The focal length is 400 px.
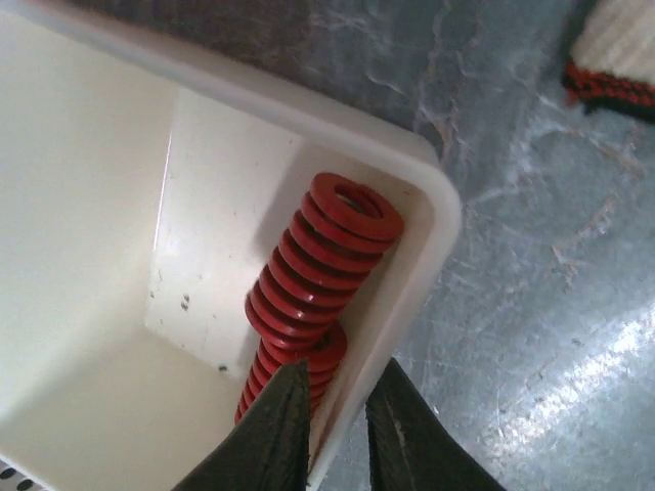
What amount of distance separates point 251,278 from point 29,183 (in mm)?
79

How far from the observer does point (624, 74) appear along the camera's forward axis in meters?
0.088

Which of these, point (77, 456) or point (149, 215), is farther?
point (149, 215)

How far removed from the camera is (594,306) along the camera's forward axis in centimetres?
12.2

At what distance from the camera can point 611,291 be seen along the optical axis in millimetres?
119

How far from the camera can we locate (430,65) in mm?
116

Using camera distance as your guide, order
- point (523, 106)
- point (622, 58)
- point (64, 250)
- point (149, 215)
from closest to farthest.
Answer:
point (622, 58), point (523, 106), point (64, 250), point (149, 215)

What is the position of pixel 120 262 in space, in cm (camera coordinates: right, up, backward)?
(-7.8, -0.7, -16.0)

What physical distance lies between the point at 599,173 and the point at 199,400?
0.162 meters

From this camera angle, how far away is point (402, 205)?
126mm

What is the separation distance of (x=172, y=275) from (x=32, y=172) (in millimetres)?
70

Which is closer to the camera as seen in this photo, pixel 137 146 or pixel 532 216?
pixel 532 216

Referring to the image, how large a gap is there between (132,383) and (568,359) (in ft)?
0.526

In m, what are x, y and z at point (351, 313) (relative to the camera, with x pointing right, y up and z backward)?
(0.011, -0.024, -0.141)

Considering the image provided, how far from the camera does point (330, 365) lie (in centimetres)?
12.4

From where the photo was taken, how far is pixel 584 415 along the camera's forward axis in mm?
134

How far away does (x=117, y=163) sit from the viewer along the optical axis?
0.139 metres

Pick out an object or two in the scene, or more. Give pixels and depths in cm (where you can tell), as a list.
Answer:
- large red spring [321,262]: 11.1 cm
- small white bin [420,257]
